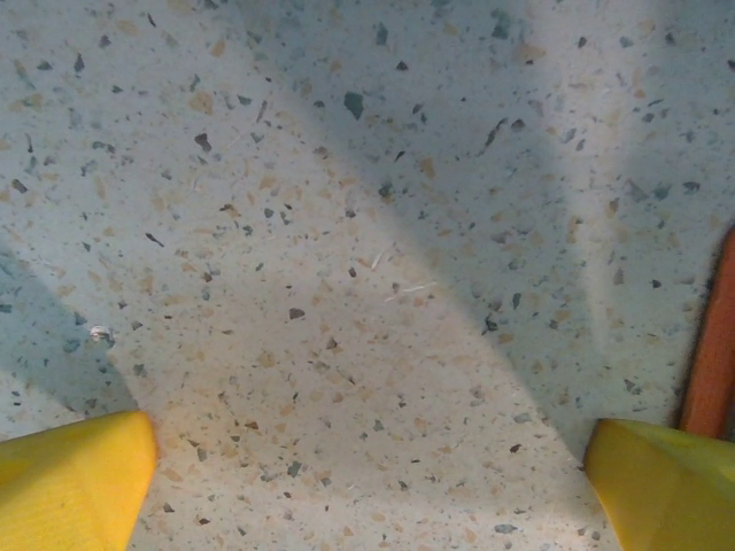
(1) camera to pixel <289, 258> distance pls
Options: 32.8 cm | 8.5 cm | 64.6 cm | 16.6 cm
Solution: 8.5 cm
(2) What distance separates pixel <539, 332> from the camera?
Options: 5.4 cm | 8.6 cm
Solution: 8.6 cm
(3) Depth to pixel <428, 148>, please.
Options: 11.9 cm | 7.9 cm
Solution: 7.9 cm
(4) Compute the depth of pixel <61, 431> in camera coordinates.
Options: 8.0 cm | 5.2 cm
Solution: 8.0 cm
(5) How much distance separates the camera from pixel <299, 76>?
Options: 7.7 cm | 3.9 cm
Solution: 7.7 cm
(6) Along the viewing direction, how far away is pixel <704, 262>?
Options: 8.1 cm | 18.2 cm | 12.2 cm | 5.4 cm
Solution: 8.1 cm
